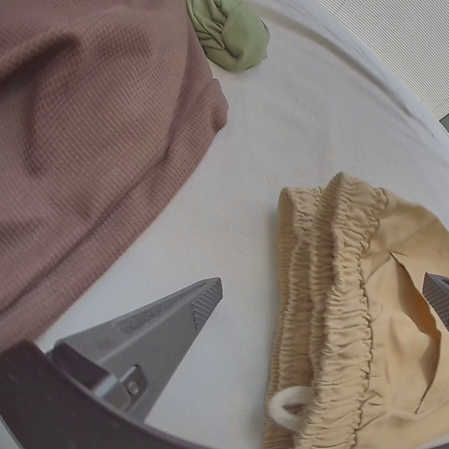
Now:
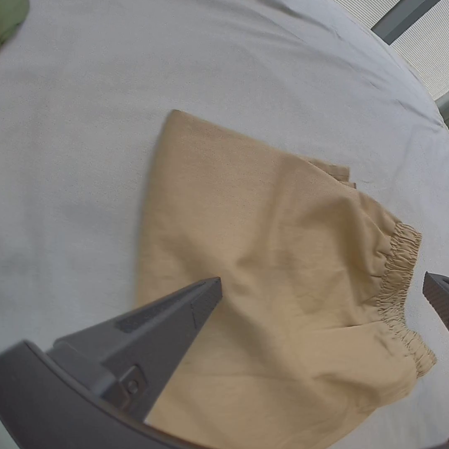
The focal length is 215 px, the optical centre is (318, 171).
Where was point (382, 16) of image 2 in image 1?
[444, 114]
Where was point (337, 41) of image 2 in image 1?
[432, 141]
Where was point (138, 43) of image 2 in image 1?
[360, 130]
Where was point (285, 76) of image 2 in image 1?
[427, 175]
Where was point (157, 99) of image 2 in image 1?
[388, 183]
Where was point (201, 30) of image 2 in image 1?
[383, 128]
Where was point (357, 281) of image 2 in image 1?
out of view
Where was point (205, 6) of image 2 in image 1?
[374, 105]
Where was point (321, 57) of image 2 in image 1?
[433, 158]
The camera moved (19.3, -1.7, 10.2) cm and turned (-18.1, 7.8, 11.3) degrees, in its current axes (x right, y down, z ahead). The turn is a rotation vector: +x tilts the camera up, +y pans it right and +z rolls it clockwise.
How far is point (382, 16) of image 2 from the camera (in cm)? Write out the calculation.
Same point in image 1: (444, 114)
Lens distortion: too large to triangulate
Depth by eye ≈ 107.2 cm
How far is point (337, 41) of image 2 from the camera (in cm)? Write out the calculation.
Same point in image 1: (432, 141)
Lens distortion: too large to triangulate
Depth by eye ≈ 53.2 cm
